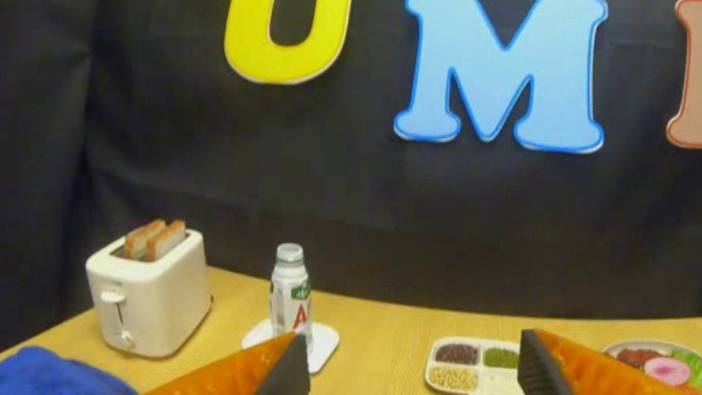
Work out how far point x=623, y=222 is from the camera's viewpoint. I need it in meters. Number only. 0.655
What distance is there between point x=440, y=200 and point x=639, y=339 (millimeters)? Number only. 457
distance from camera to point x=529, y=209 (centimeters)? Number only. 71.1
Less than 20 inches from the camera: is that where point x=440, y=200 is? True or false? False.
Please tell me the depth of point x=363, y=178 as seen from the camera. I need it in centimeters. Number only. 80.9
